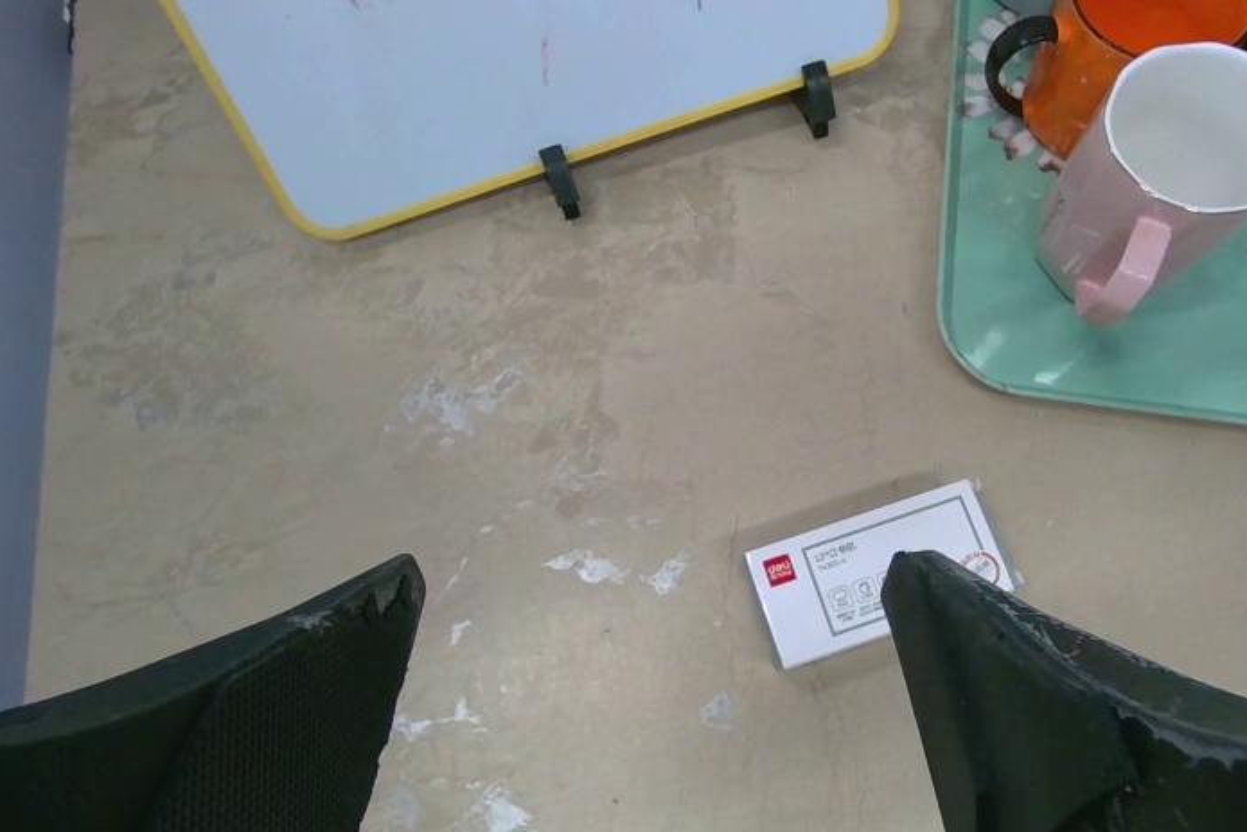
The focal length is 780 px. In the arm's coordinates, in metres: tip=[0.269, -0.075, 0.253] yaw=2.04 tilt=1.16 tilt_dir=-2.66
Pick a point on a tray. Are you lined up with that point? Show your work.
Tray: at (1229, 342)
Going straight down, the gripper lands at: (708, 648)
Error right in the image ≈ 0.278 m
Error up in the image ≈ 0.155 m
Image right, in the arm's axes = (cos(yaw), sin(yaw)) = (cos(2.04), sin(2.04)) = (-0.452, 0.892)
Image up, in the arm's axes = (-sin(yaw), cos(yaw)) = (-0.892, -0.452)
Move = error right × image right + error up × image up = 0.278 × (-0.452, 0.892) + 0.155 × (-0.892, -0.452) = (-0.264, 0.178) m
Goal = tip + move = (0.269, -0.075) + (-0.264, 0.178) = (0.005, 0.103) m
Distance to move = √((-0.264)² + 0.178²) = 0.318 m
Lined up (within 0.02 m)? 0.318 ≥ 0.02, so no
